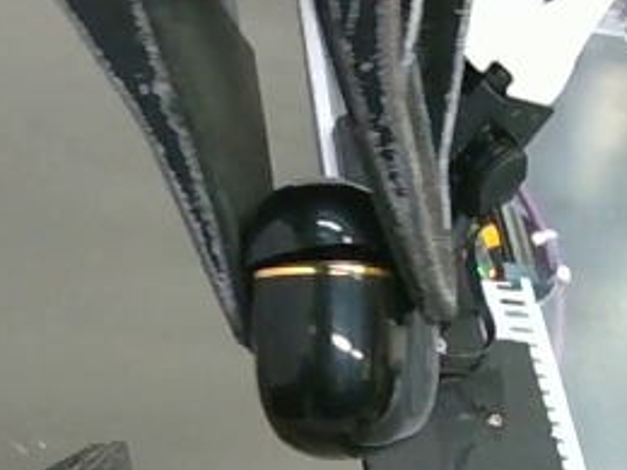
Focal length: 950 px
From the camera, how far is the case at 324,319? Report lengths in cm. ~14.0 cm
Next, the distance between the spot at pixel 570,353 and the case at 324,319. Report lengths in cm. ~45.4 cm
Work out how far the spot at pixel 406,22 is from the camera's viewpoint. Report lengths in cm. ~15.0 cm
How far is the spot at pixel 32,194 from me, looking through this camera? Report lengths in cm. ~53.5 cm
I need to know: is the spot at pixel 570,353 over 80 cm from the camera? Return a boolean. False
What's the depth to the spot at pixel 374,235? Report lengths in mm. ~146 mm
